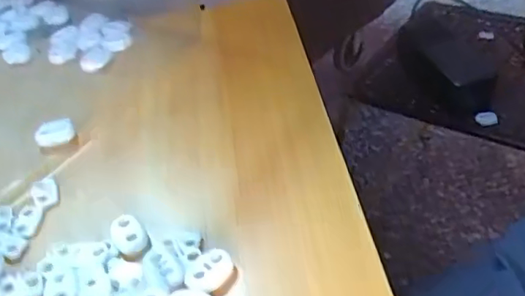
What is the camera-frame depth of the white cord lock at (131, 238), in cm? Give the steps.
Edge pixels: (115, 218), (141, 253)
Real size across the line of sight ~ 2.0 cm
Apparent size = sqrt((141 - 115)**2 + (253 - 218)**2) = 44 px
Focal length ~ 560 px
Depth = focal length * real size / apparent size = 560 * 2.0 / 44 = 25.5 cm
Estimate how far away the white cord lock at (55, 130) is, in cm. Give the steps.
Edge pixels: (34, 138), (74, 128)
Real size across the line of sight ~ 2.4 cm
Apparent size = sqrt((74 - 34)**2 + (138 - 128)**2) = 41 px
Depth = focal length * real size / apparent size = 560 * 2.4 / 41 = 32.8 cm
